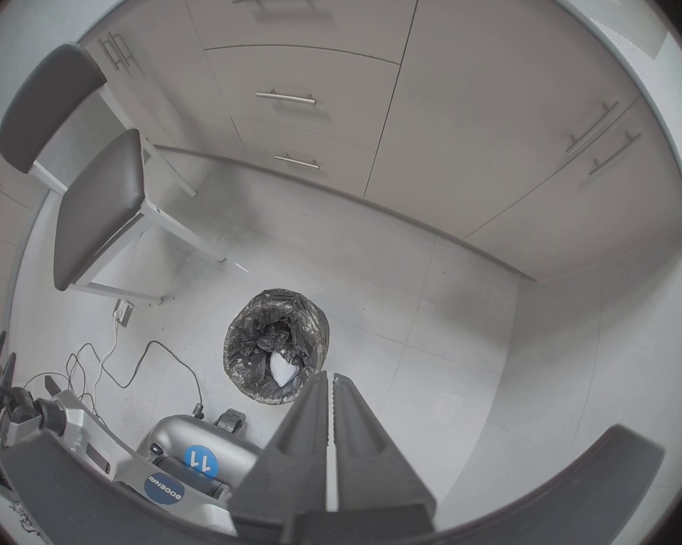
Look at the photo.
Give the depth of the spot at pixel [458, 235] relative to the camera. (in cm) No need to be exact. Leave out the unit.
66
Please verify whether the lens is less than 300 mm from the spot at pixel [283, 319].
no
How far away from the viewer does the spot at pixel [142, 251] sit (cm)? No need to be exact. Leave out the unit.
69
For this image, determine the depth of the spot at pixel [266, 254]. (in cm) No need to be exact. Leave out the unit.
74
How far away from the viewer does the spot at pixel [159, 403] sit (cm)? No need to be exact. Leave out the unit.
56
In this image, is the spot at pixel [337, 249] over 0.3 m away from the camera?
yes
